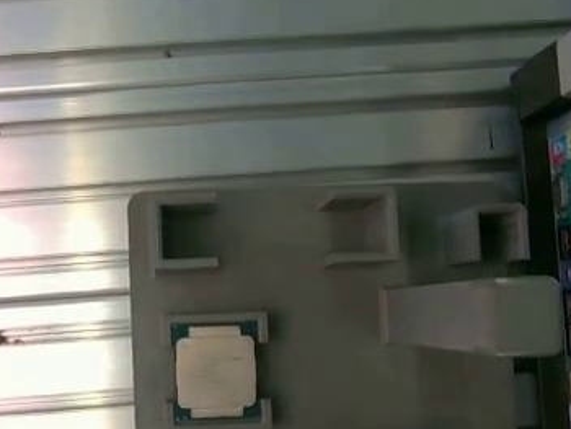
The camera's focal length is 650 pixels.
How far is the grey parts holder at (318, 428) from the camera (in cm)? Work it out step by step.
Actual size ≈ 21.5 cm
Opposite edges: (133, 377), (510, 361)
Apparent size = √((510 − 133)² + (377 − 361)²) = 377 px
Depth = focal length × actual size ÷ apparent size = 650 × 21.5 ÷ 377 = 37.1 cm
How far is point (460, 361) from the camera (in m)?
0.37
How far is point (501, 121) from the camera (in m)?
0.38
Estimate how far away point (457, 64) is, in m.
0.38
